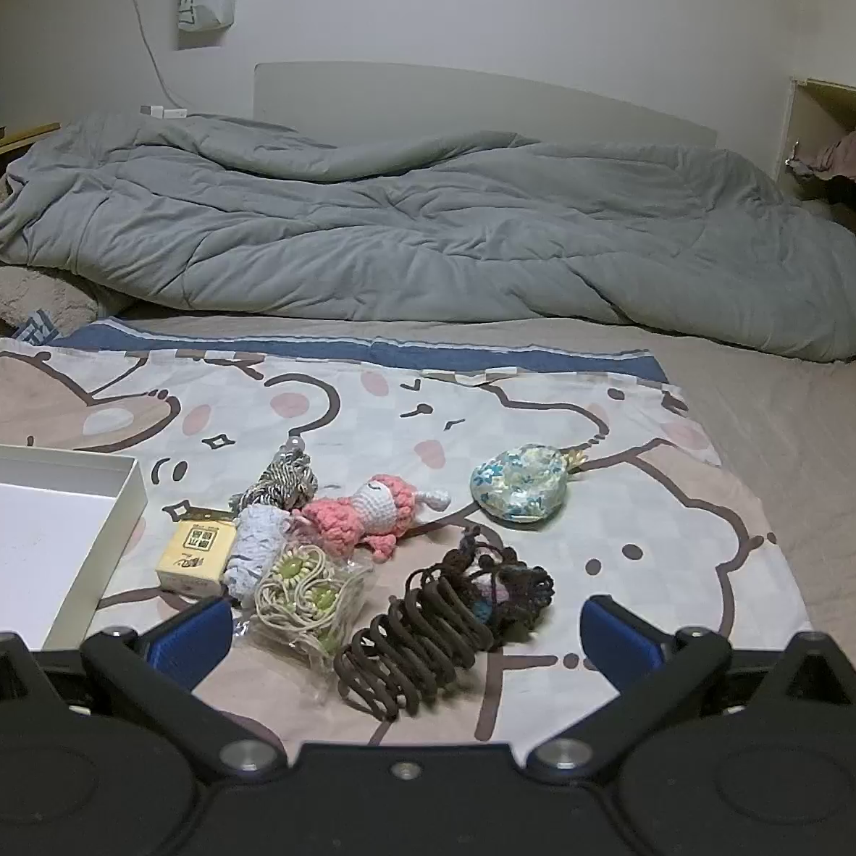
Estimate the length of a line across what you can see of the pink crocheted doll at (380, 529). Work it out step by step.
Real size ≈ 6.0 cm
Edges: (363, 485), (390, 554)
Size in the image = sqrt((390 - 363)^2 + (554 - 485)^2) = 74 px
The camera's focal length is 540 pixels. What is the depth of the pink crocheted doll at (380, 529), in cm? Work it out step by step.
Depth = focal length * real size / size in the image = 540 * 6.0 / 74 = 43.8 cm
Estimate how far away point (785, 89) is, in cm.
93.9
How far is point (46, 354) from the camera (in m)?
0.599
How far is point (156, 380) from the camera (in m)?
0.600
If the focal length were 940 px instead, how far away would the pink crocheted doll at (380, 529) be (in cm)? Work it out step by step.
Depth = focal length * real size / size in the image = 940 * 6.0 / 74 = 76.2 cm
